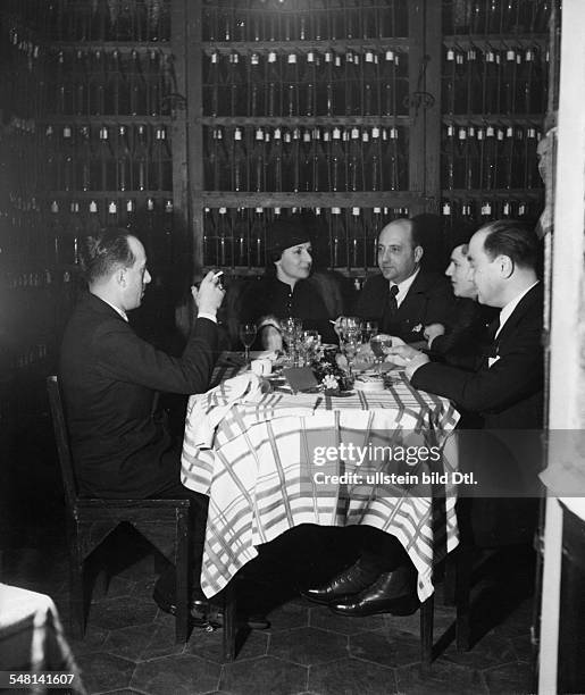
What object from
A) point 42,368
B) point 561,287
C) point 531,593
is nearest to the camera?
point 561,287

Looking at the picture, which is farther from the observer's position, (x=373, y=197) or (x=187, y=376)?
(x=373, y=197)

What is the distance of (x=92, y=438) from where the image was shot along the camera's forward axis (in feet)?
9.45

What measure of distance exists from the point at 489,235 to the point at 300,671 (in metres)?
1.71

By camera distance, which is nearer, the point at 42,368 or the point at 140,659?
the point at 140,659

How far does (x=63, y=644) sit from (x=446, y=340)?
2.80 m

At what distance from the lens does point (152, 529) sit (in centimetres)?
278

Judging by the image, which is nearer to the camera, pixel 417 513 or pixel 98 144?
pixel 417 513

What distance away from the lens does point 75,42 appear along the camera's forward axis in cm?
516

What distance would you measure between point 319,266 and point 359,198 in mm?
509

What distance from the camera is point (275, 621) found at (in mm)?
2988

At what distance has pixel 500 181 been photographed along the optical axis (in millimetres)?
5301

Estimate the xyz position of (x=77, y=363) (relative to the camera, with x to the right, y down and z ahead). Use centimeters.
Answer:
(-76, 6, 285)

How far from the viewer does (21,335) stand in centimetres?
480

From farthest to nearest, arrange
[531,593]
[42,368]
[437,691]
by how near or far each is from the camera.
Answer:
[42,368] → [531,593] → [437,691]

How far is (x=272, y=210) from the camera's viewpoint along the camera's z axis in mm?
5367

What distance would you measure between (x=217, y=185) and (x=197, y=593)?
10.1 ft

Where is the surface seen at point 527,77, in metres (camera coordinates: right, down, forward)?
(1.51, -1.73, 5.20)

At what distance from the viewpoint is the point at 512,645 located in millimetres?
2809

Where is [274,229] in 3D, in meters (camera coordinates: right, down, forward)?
(-0.11, -0.69, 4.73)

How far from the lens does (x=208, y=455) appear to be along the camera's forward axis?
2773mm

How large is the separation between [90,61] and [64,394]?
317cm

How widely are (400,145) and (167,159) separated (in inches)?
60.4
